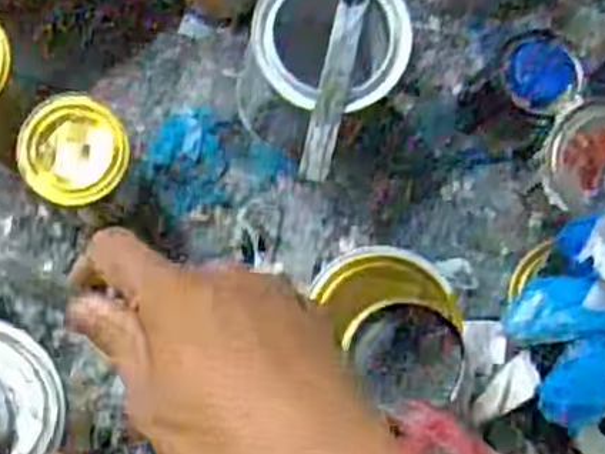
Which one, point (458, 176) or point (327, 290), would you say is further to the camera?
point (458, 176)

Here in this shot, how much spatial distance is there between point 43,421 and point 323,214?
32.6cm

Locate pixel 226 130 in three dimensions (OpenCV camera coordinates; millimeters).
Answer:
(-62, -76, 767)

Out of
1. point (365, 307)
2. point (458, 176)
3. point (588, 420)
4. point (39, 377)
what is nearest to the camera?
point (39, 377)

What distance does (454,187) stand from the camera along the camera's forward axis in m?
0.80

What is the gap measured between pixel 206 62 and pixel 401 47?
0.18 m

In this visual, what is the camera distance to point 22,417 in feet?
1.67

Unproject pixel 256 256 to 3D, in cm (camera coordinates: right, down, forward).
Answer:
(-3.8, 2.4, 75.9)

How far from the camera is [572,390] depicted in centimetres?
67.6

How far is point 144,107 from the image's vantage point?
29.89 inches

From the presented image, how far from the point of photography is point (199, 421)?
1.146ft

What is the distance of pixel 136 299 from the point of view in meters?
0.37

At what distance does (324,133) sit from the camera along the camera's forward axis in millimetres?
653

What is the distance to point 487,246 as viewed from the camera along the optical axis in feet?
2.59

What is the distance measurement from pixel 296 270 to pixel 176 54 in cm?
19.8

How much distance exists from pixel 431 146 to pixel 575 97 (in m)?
0.12

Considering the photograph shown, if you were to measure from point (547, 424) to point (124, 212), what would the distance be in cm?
35.2

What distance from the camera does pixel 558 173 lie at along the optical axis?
71.6cm

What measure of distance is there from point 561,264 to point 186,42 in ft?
1.10

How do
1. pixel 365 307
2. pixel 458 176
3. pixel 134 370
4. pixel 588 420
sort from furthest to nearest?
1. pixel 458 176
2. pixel 588 420
3. pixel 365 307
4. pixel 134 370

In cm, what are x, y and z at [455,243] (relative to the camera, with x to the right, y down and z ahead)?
(12.1, 1.5, 78.6)

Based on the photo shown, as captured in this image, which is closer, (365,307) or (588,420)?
(365,307)
